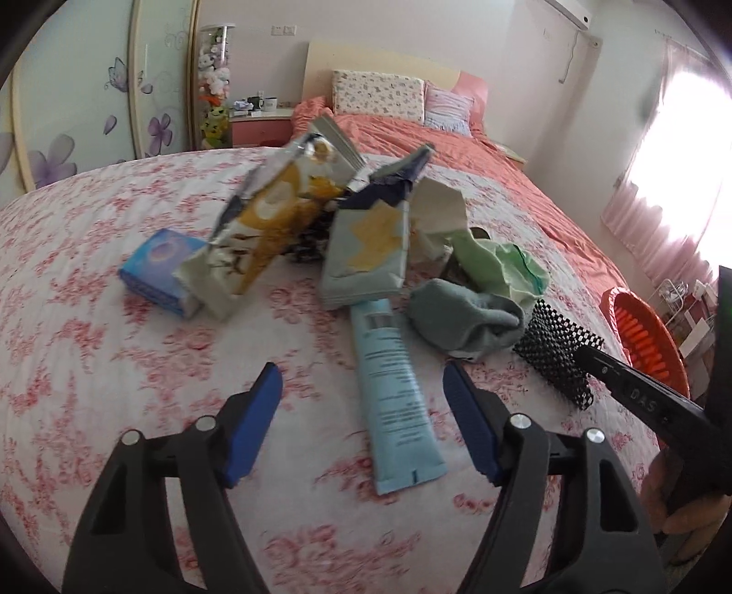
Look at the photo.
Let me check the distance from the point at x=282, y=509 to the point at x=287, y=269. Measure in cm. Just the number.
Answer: 14.8
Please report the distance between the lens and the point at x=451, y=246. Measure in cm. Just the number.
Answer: 19.3
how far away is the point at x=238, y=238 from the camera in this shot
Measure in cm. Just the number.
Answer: 14.1
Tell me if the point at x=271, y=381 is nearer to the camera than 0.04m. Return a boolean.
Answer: False
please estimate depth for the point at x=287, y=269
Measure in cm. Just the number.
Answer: 18.9
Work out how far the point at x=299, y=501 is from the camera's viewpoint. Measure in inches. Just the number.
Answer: 3.9
